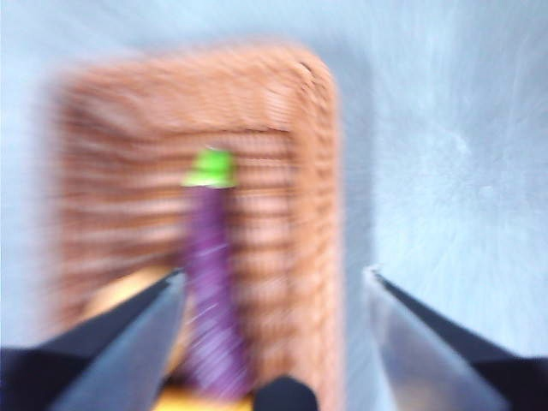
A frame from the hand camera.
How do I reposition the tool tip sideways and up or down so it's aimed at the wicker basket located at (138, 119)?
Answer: 10.7 cm to the left, then 2.7 cm up.
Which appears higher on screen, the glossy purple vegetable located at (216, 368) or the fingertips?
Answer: The fingertips.
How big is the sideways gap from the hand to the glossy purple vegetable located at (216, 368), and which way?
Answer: 1.1 cm to the left.
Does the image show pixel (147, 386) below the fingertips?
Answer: Yes.
